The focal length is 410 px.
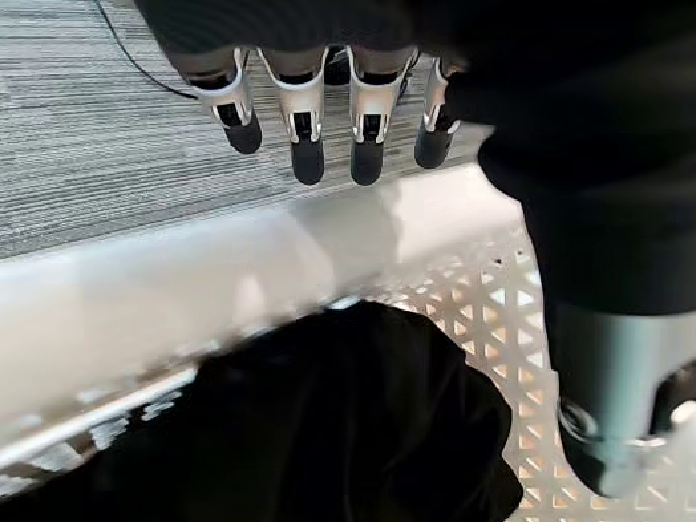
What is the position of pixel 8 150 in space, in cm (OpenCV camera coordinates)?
(-45.7, -14.8, 57.0)

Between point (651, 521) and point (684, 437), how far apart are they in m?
0.04

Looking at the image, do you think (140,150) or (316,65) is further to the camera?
(140,150)

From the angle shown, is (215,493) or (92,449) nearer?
(215,493)

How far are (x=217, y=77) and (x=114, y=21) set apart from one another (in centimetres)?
80.4

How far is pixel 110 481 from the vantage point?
0.371 ft

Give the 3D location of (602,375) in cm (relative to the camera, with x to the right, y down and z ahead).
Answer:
(3.7, 1.7, 6.0)

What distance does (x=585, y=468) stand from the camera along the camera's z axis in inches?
2.81

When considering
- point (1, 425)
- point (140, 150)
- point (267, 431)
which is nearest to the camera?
point (1, 425)

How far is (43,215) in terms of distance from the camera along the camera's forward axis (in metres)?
0.56

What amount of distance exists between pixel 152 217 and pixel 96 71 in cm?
26.5

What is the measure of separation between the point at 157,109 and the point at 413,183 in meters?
0.71

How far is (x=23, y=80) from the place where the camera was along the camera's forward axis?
619 millimetres

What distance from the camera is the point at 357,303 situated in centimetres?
13.0

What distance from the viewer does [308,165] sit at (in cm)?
17.7

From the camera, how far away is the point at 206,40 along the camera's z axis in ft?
0.22

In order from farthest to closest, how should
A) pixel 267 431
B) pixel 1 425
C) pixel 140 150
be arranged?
pixel 140 150 > pixel 267 431 > pixel 1 425

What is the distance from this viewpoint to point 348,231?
0.11 metres

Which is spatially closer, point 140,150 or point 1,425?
point 1,425

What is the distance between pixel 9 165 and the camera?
1.850 feet

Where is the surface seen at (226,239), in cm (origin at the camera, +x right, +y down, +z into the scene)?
(-2.9, -0.5, 10.0)

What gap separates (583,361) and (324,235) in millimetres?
67

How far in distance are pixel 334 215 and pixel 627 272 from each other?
0.242 feet
